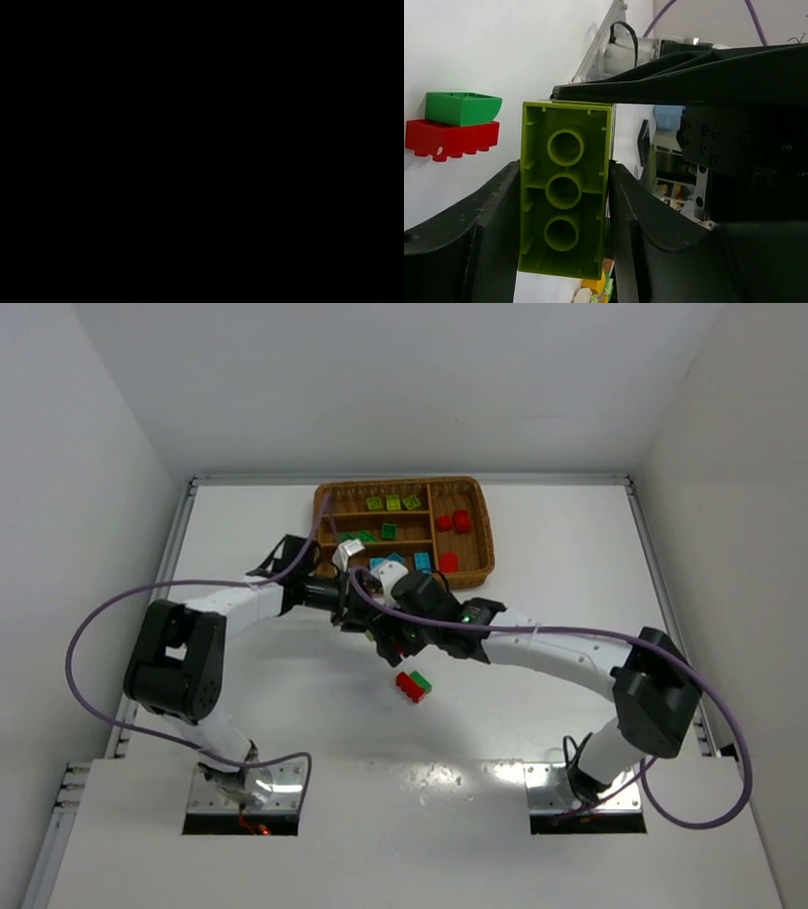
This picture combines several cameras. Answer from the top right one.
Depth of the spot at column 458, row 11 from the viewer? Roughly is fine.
About 25 cm

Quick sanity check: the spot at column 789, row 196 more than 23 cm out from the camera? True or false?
False

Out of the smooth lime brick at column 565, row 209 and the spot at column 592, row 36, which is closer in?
The smooth lime brick at column 565, row 209

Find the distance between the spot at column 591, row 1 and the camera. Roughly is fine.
About 49 cm

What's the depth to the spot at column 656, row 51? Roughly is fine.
About 52 cm

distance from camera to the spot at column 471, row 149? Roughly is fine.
About 25 cm

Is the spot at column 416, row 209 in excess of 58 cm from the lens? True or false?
False

